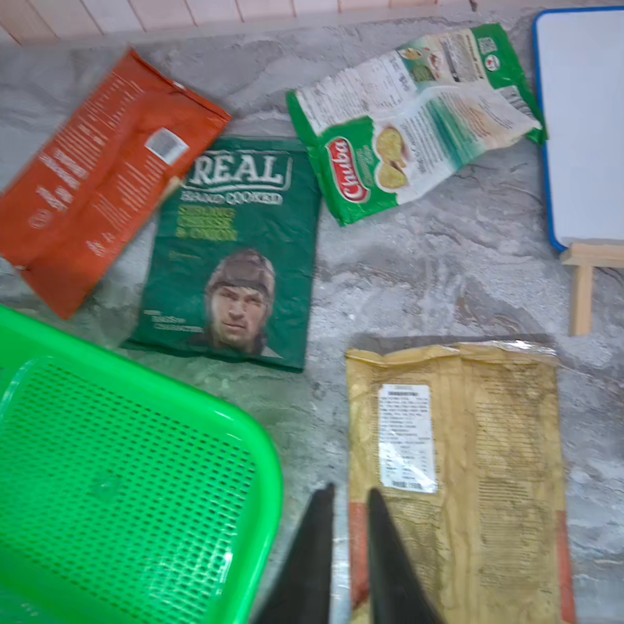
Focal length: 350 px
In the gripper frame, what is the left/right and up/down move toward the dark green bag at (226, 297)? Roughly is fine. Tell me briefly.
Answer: Shift 139 millimeters to the left and 73 millimeters down.
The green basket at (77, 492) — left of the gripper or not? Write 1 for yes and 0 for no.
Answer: 1
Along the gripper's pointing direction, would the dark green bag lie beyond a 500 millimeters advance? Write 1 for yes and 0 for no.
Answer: 0
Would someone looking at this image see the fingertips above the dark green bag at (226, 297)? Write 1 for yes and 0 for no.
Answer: 0.
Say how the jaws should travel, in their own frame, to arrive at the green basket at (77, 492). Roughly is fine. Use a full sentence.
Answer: Shift 284 millimeters to the left, 233 millimeters down and 178 millimeters forward.
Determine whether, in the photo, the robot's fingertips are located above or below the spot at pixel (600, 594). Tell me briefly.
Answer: The robot's fingertips appear above the spot at pixel (600, 594) in the photo.
